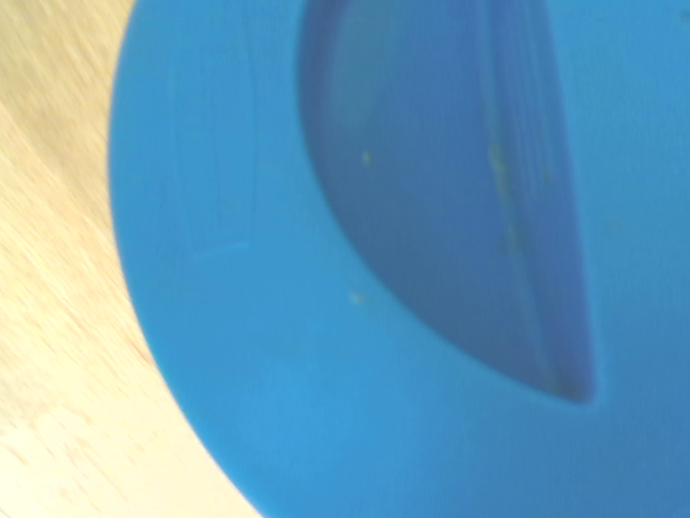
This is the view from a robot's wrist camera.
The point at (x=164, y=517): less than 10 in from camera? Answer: no
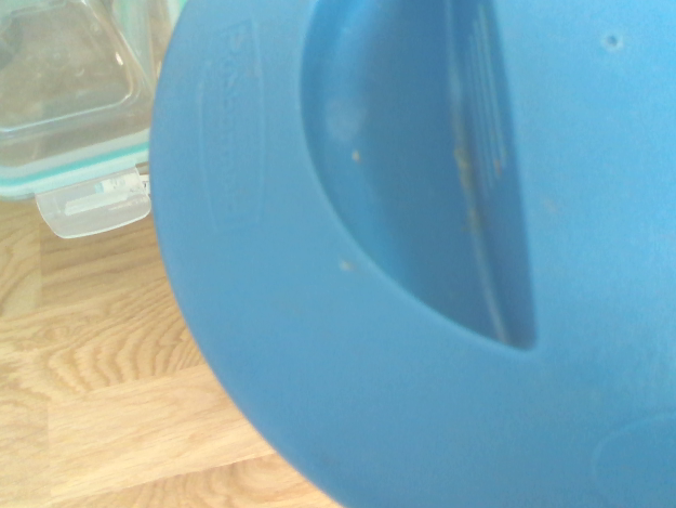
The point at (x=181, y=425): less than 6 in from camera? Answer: no
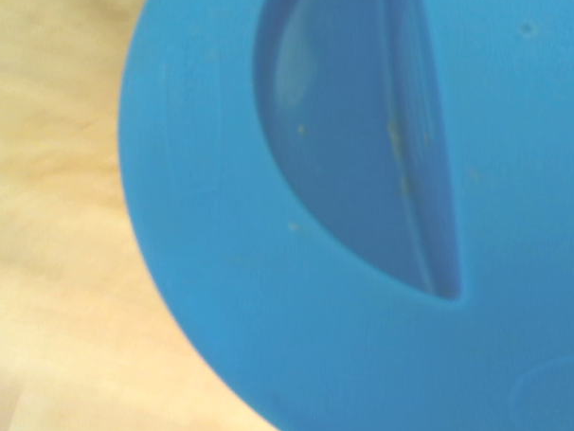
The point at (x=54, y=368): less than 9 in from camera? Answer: no
